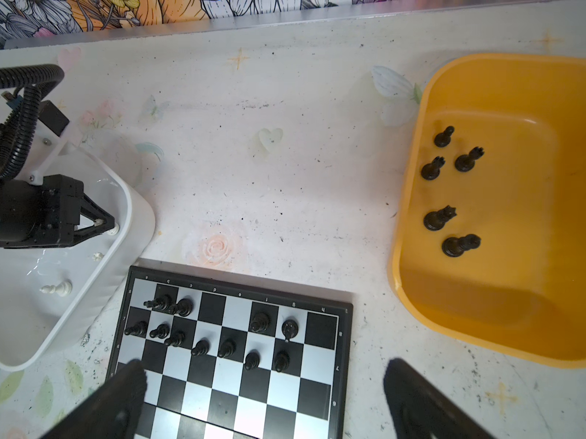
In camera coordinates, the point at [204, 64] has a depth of 15.0 inches.
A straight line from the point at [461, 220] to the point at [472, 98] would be 4.9 inches long.
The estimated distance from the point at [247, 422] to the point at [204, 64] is 18.0 inches.
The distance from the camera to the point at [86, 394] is 11.2 inches.
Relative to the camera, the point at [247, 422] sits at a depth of 9.8 inches.
